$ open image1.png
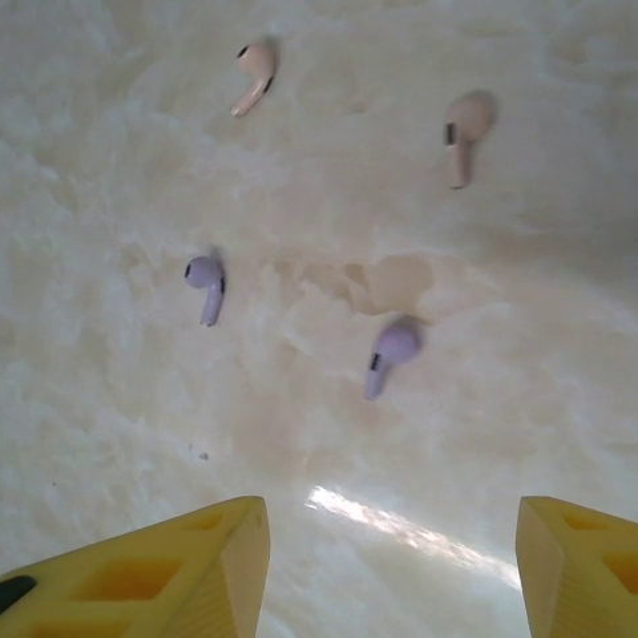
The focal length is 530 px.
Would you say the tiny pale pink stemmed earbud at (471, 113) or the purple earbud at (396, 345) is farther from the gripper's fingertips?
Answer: the tiny pale pink stemmed earbud
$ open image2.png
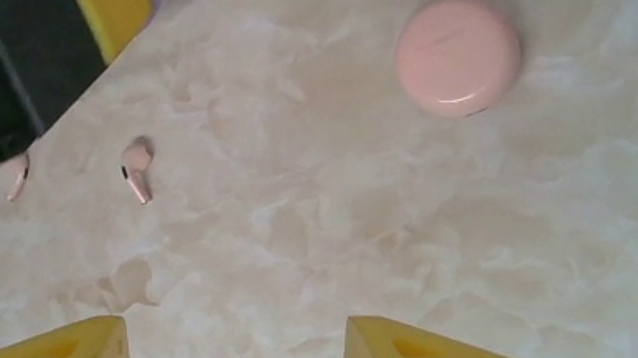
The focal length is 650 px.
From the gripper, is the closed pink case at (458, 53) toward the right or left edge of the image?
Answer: right
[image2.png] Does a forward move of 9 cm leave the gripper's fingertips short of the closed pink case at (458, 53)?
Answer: yes
